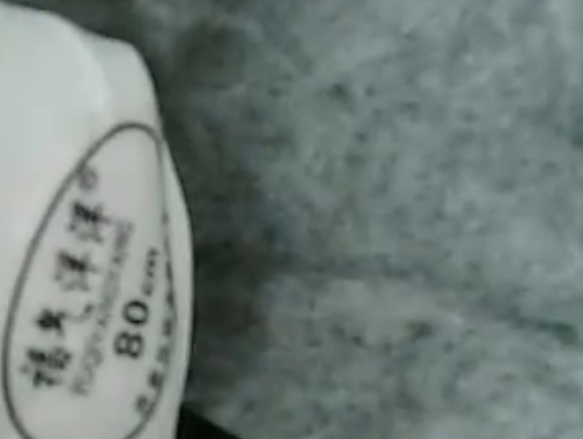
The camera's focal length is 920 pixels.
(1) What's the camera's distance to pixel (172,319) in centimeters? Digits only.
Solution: 9.7
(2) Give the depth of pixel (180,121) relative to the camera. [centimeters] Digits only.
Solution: 9.3
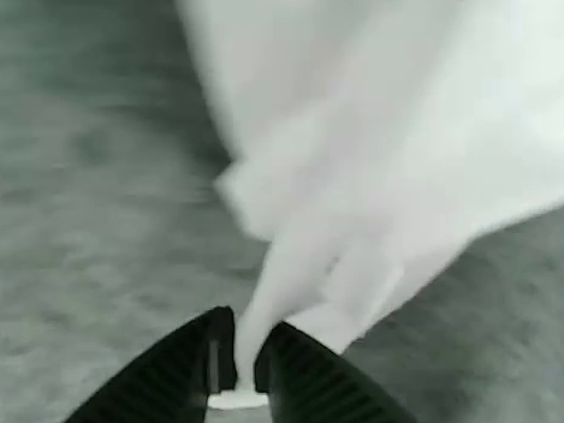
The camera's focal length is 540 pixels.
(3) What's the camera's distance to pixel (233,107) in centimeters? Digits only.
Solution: 15.3
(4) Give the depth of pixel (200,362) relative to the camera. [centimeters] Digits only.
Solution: 10.9
